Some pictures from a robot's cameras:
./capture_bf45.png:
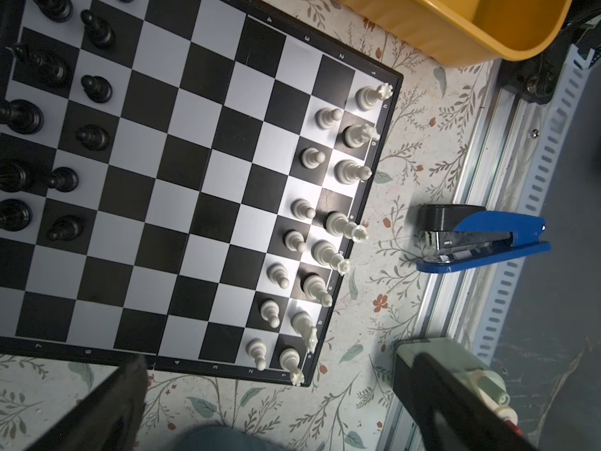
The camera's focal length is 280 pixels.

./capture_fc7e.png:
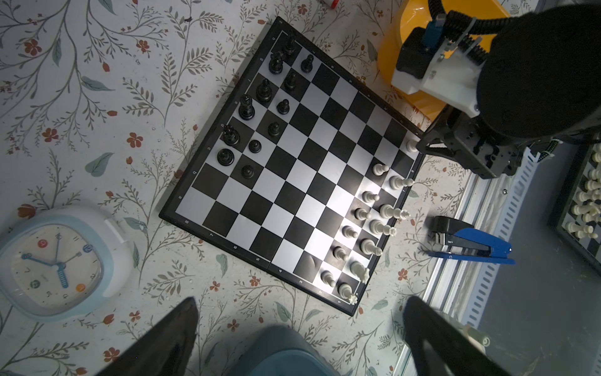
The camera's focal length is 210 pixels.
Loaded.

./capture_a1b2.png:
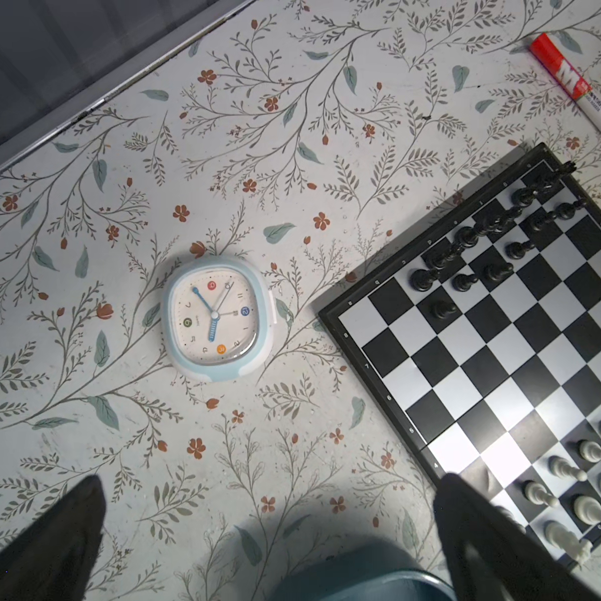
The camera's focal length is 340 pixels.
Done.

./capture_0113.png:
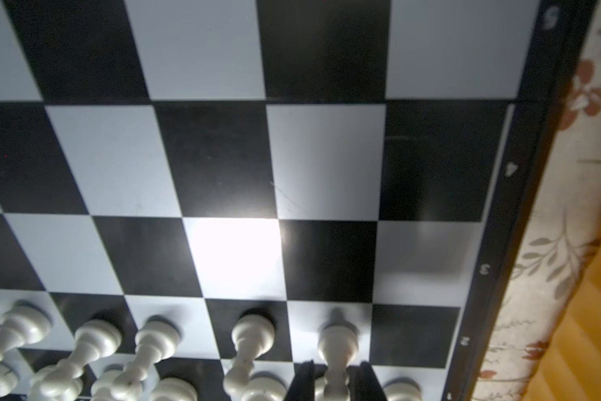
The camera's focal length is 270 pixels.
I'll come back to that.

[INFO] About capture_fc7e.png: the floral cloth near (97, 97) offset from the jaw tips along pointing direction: 20.4 cm.
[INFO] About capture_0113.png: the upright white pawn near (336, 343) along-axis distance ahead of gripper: 1.0 cm.
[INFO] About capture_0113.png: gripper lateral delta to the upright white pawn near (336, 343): 0.1 cm right.
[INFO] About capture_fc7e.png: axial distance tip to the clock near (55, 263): 9.8 cm.
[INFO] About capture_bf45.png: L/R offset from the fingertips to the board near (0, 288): 18.7 cm left.
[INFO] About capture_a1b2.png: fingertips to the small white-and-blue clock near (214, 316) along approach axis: 19.4 cm.
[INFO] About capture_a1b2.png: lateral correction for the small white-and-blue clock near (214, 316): Left.
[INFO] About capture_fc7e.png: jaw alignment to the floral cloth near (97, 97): 23.3 cm left, then 6.6 cm up.
